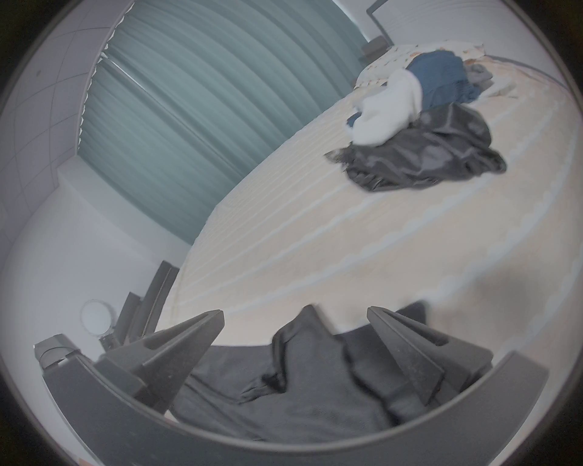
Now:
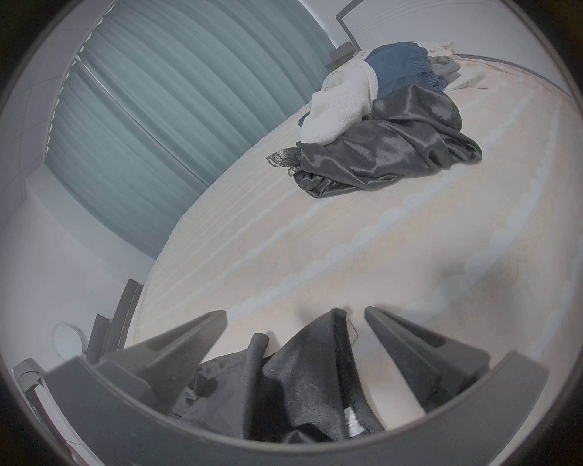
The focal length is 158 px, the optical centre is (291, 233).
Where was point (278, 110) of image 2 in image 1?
[312, 103]
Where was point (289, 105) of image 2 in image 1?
[323, 97]
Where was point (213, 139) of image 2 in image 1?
[248, 131]
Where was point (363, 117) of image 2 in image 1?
[409, 125]
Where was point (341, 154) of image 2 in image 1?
[391, 157]
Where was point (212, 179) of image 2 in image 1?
[247, 169]
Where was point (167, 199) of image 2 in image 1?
[203, 188]
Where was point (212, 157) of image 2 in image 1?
[247, 148]
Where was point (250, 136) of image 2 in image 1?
[284, 128]
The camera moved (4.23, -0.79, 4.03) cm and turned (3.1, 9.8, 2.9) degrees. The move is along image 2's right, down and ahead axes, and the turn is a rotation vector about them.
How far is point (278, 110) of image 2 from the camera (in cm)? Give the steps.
Same point in image 1: (312, 103)
Lens distortion: too large to triangulate
Estimated depth ~ 114.4 cm
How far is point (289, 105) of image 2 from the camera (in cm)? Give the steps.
Same point in image 1: (323, 97)
Lens distortion: too large to triangulate
Estimated depth ~ 112.4 cm
